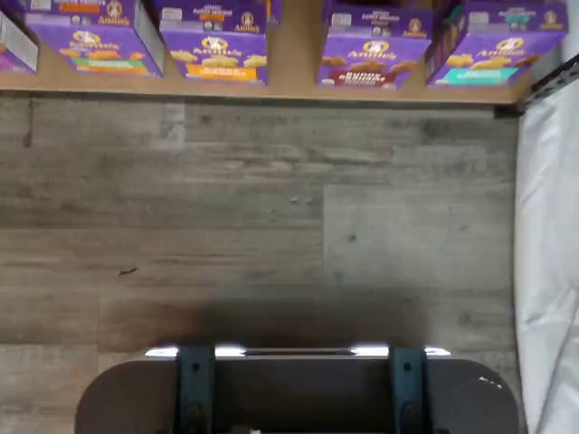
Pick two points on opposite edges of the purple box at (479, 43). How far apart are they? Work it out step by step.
True span ≈ 16.8 cm
Edges: (436, 43), (556, 43)
Apparent span = 556 - 436 = 120 px
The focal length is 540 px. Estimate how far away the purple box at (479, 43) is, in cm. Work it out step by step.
Depth = focal length * true span / apparent span = 540 * 16.8 / 120 = 75.6 cm
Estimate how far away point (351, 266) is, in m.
0.965
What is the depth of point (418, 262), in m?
0.971
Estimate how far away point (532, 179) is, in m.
0.971
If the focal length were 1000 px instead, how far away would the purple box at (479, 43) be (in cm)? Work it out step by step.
Depth = focal length * true span / apparent span = 1000 * 16.8 / 120 = 140.0 cm
